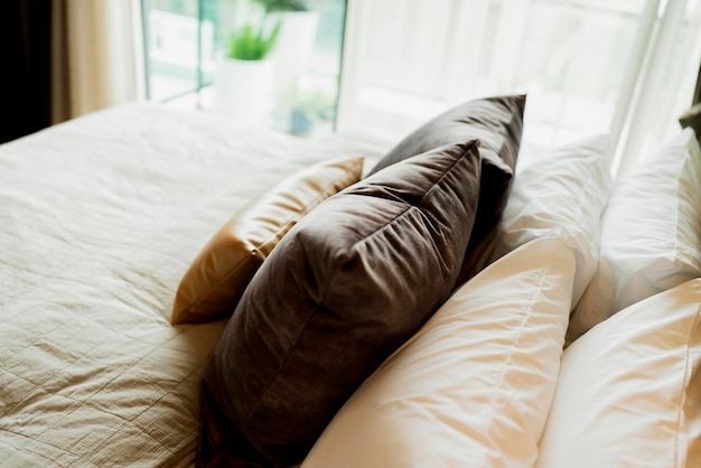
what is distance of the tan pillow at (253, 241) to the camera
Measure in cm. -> ~150.3 centimetres
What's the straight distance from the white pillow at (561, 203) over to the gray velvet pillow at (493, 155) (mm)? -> ~142 millimetres
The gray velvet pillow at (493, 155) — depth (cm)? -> ~157.4 centimetres
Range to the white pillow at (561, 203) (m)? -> ~1.609 metres
